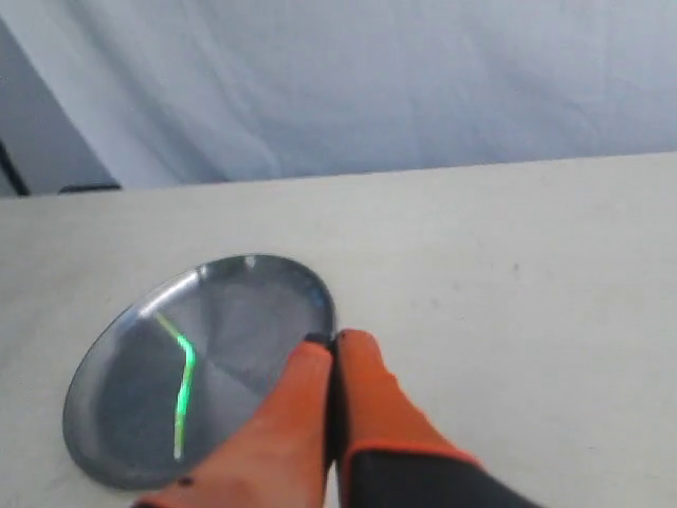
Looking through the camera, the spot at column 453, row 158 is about 30 inches away.
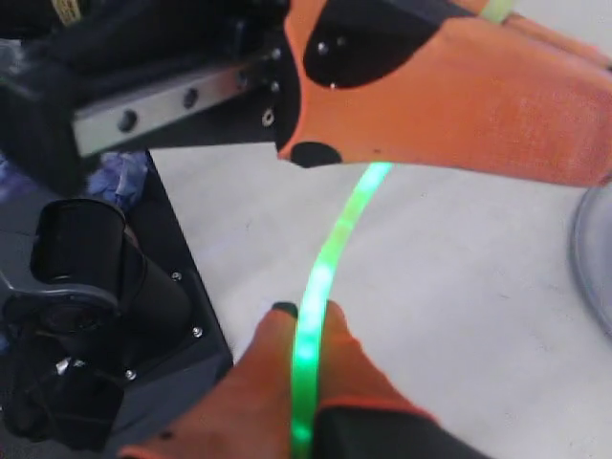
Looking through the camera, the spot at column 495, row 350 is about 15 inches away.
